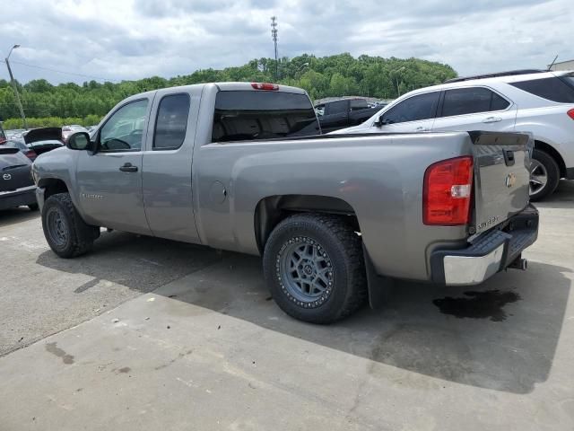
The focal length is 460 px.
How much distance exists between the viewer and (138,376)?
3.03 metres

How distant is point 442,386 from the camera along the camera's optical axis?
2691 mm

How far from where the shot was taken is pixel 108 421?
2.60 m

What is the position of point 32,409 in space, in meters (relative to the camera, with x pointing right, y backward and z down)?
(-1.52, -2.77, 1.16)

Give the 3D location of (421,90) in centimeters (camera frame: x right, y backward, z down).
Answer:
(226, -780, -211)

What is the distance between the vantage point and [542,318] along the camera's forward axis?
134 inches

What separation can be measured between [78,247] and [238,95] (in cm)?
284

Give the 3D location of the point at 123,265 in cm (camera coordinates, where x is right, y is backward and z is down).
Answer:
(-190, -537, 58)

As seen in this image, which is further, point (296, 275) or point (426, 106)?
point (426, 106)

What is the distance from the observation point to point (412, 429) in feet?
7.73

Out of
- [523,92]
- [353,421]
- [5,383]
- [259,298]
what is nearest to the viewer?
[353,421]

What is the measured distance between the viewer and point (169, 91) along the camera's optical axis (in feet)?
15.0

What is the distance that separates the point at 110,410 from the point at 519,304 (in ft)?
10.0

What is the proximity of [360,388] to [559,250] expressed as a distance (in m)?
3.27

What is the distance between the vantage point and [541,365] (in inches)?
111

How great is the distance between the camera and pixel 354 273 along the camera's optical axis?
328 centimetres

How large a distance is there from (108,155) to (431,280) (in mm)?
3667

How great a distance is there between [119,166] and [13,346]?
2003 mm

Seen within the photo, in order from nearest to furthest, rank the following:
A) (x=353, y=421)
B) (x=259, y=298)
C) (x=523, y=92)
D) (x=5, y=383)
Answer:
(x=353, y=421) → (x=5, y=383) → (x=259, y=298) → (x=523, y=92)

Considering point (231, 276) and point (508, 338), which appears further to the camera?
point (231, 276)

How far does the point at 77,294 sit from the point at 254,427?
9.31 ft

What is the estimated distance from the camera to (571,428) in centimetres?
229

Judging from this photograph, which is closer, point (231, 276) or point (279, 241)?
point (279, 241)
